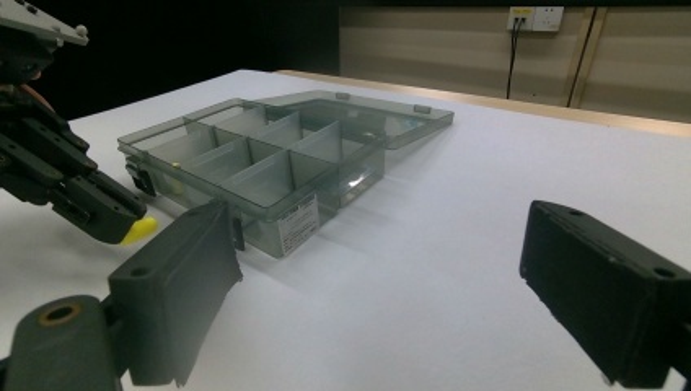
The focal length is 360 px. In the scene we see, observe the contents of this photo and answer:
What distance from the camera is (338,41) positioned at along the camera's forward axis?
1.445 metres

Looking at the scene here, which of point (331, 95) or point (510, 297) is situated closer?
point (510, 297)

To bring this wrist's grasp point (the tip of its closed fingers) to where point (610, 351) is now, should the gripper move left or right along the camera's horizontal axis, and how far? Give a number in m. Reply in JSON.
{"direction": "right", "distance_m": 0.043}

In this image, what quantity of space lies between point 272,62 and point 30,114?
102.8cm

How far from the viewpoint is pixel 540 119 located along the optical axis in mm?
378

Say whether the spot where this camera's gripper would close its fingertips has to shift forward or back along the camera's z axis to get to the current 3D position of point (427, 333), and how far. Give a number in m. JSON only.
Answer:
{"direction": "forward", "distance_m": 0.060}

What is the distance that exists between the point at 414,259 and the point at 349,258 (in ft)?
0.131

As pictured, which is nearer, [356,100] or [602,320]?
[602,320]

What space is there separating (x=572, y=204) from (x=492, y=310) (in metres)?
0.125

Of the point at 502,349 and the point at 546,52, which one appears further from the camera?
the point at 546,52

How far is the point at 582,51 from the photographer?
122.1cm

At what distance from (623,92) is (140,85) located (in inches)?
59.07

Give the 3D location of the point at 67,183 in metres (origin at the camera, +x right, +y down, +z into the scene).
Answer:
(-0.153, -0.006, 0.193)

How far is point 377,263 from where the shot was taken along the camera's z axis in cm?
21.5

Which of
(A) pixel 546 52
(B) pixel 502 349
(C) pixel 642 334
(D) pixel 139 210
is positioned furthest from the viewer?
(A) pixel 546 52

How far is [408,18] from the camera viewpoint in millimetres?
1473

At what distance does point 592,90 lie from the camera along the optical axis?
4.134ft

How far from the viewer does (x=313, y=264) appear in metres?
0.218

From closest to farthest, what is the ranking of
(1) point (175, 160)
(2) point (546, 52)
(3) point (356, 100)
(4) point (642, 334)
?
(4) point (642, 334) < (1) point (175, 160) < (3) point (356, 100) < (2) point (546, 52)

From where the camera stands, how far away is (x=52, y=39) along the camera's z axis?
201 mm

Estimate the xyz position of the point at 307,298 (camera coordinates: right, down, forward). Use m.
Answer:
(-0.021, 0.057, 0.195)

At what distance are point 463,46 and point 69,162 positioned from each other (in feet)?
4.826

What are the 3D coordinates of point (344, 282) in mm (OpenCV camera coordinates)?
(0, 51, 204)

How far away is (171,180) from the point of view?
0.848ft

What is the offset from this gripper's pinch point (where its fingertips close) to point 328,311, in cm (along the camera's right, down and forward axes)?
(-1.8, 5.5, 7.4)

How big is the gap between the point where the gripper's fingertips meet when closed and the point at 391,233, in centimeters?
12.9

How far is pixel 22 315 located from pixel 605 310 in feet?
0.882
